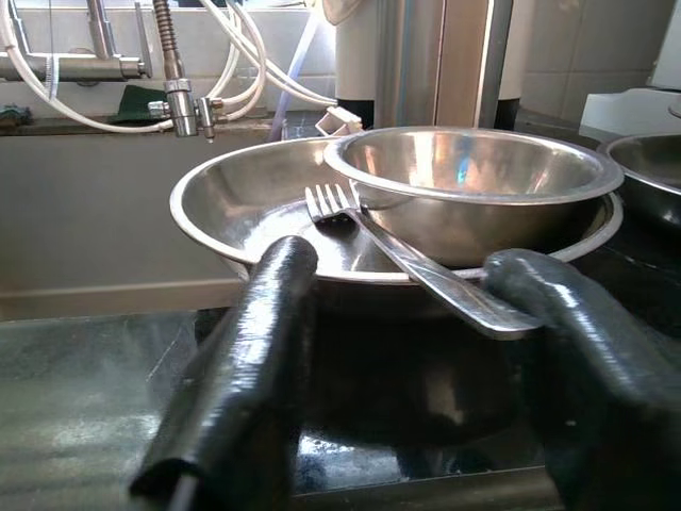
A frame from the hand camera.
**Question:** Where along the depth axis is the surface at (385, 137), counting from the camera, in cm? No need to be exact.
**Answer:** 23 cm

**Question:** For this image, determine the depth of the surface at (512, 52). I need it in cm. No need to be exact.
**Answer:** 43 cm

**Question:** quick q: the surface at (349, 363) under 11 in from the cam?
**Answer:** yes

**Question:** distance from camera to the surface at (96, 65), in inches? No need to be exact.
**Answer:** 19 in

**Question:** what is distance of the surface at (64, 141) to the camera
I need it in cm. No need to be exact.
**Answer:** 50 cm

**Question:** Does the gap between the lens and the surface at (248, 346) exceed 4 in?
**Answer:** no

